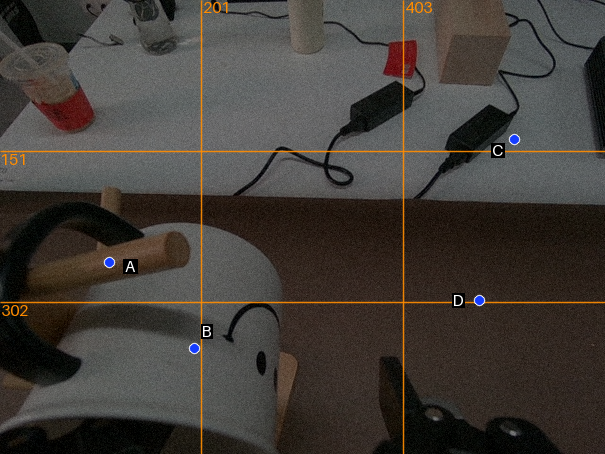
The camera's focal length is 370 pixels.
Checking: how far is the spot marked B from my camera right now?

About 0.121 m

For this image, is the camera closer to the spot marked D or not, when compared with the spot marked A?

Nope

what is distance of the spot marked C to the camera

About 0.592 m

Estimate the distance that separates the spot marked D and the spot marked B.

About 0.396 m

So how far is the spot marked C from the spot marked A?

About 0.650 m

